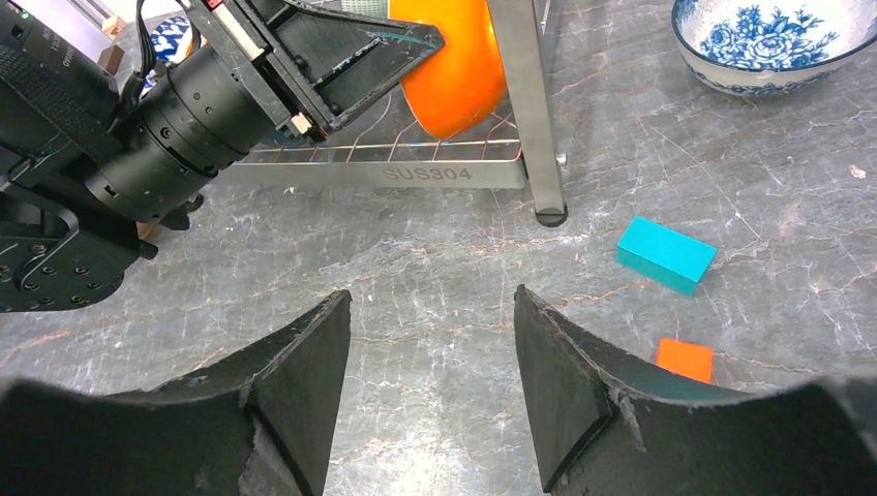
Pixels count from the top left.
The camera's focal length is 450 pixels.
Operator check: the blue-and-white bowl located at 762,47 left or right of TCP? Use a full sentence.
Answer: In the photo, the blue-and-white bowl located at 762,47 is found to the right of the gripper.
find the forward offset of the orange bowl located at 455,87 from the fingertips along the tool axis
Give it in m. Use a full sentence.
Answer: To be level with the orange bowl located at 455,87, the gripper must still advance 0.166 m.
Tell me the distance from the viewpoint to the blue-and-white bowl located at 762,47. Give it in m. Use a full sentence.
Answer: The distance from the camera to the blue-and-white bowl located at 762,47 is 0.323 m.
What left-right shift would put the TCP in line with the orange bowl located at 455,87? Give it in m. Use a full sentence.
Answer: Laterally, the orange bowl located at 455,87 lies away from the gripper tips by 0.013 m to the right.
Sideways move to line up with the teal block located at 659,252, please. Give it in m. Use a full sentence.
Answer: The left-right offset of the teal block located at 659,252 with respect to the end effector is 0.136 m to the right.
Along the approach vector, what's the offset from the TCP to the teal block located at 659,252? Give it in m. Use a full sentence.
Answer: Looking down the gripper's axis, the fingertips are behind the teal block located at 659,252 by 0.086 m.
